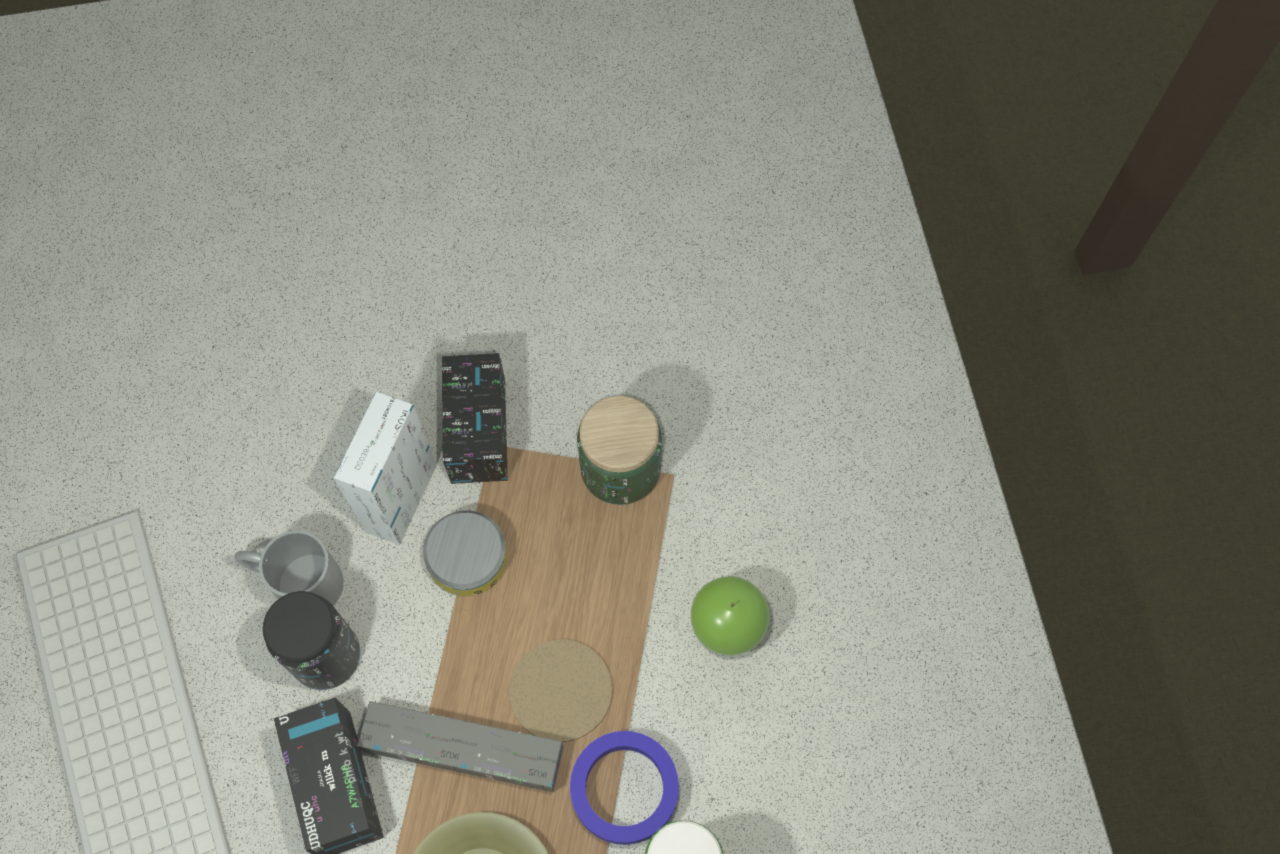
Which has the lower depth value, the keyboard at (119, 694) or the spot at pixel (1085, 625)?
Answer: the keyboard at (119, 694)
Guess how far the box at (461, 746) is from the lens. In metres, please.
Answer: approximately 1.35 m
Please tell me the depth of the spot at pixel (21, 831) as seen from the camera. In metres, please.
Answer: approximately 1.35 m
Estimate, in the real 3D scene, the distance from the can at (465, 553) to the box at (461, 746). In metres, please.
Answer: approximately 0.20 m
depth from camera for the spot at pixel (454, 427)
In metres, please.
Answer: approximately 1.44 m
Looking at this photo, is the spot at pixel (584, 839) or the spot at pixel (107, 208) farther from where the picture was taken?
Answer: the spot at pixel (107, 208)
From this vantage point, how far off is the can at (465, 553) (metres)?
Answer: approximately 1.42 m
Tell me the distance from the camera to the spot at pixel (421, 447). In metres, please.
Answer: approximately 1.42 m
